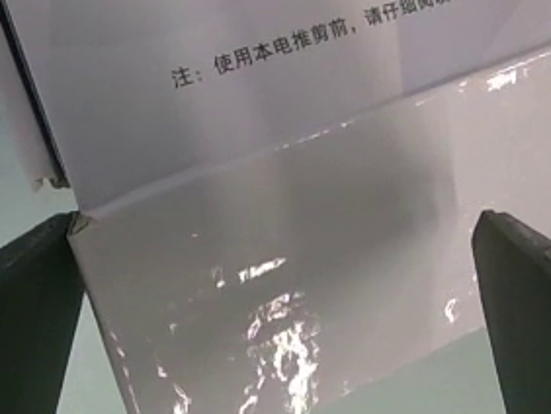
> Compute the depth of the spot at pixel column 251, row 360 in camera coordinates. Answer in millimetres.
About 149 millimetres.
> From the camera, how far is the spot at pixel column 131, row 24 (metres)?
About 0.130 metres.
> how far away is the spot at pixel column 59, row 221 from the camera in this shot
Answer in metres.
About 0.136 metres.
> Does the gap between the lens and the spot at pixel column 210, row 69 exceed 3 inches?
Yes.
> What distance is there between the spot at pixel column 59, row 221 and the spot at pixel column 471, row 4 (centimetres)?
About 9.2 centimetres.
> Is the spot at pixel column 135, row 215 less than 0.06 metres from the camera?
No.
